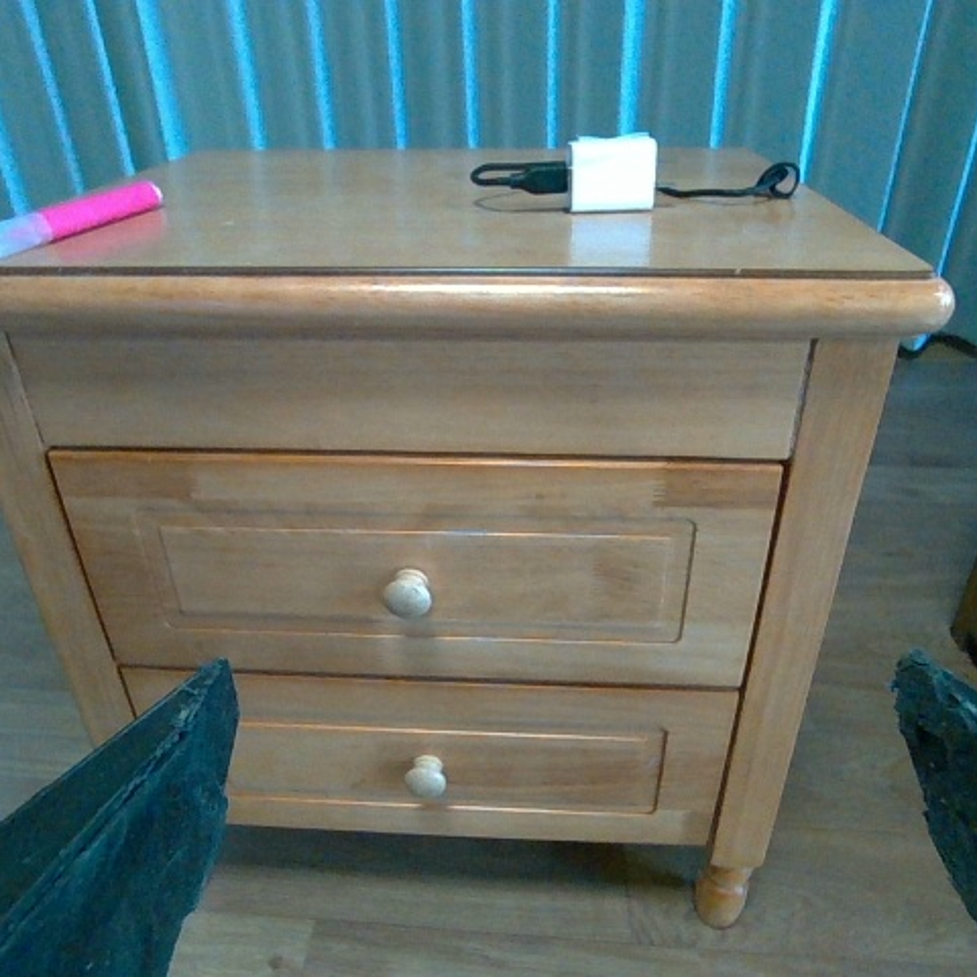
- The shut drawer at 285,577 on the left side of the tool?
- yes
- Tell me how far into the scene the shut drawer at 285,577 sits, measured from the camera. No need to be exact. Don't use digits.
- four hundred forty-four millimetres
